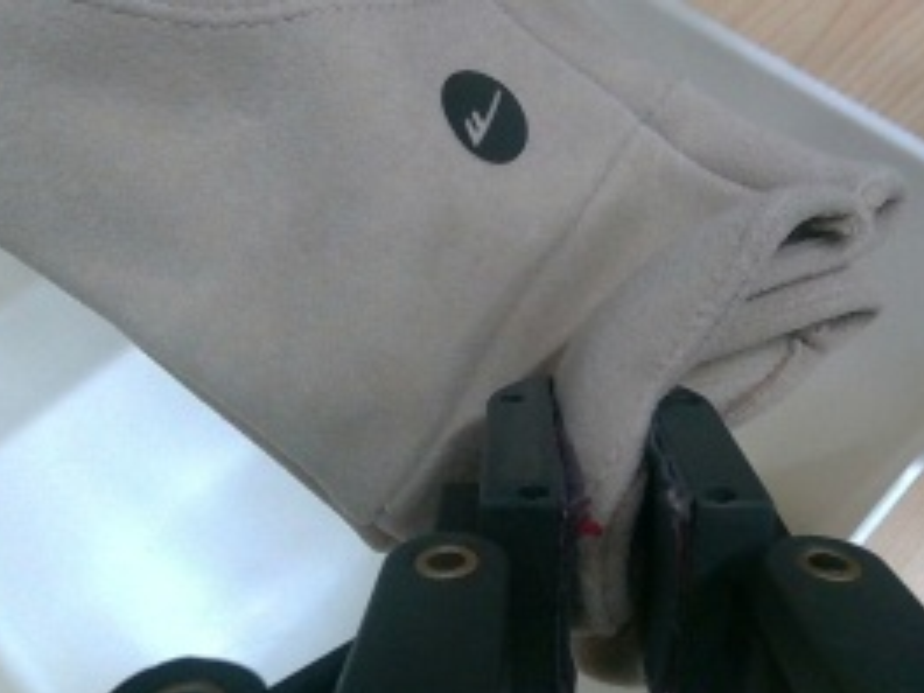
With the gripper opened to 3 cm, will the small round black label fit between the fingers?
Yes

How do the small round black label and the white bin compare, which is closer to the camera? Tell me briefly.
It's the small round black label.

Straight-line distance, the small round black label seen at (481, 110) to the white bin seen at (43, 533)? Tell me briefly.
It comes to 20.8 cm.

